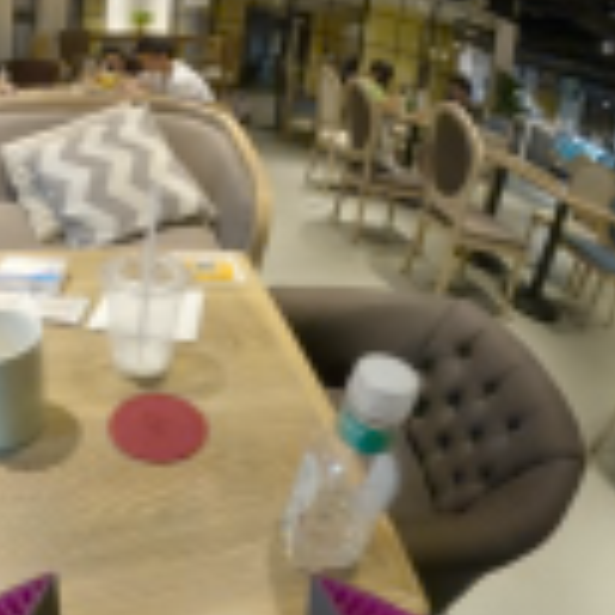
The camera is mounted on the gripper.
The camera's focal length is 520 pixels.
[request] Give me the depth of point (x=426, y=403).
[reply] Approximately 94.1 centimetres.
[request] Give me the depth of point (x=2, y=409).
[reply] Approximately 35.1 centimetres.
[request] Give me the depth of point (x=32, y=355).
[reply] Approximately 36.2 centimetres.
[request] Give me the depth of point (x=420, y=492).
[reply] Approximately 83.2 centimetres.
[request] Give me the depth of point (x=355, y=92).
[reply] Approximately 294.8 centimetres.
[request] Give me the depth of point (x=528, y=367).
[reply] Approximately 79.6 centimetres.
